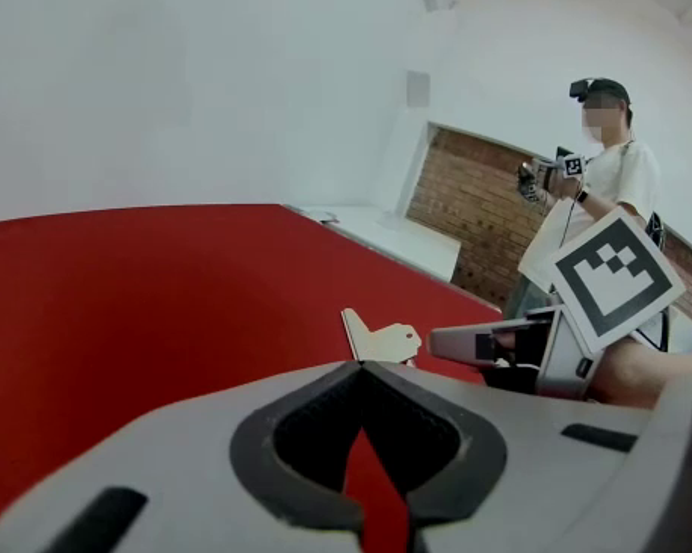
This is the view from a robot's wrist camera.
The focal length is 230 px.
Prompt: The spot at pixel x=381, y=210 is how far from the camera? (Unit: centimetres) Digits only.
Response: 141.9

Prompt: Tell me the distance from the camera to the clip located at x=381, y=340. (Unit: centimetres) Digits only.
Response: 27.8

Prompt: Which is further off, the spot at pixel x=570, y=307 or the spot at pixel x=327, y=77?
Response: spot at pixel x=327, y=77

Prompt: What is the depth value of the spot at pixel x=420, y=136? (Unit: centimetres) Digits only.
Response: 135.7

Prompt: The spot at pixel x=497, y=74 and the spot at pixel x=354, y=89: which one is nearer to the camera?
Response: spot at pixel x=354, y=89

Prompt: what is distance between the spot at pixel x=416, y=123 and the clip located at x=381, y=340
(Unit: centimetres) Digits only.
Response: 159.2

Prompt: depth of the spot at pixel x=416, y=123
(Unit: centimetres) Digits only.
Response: 131.3

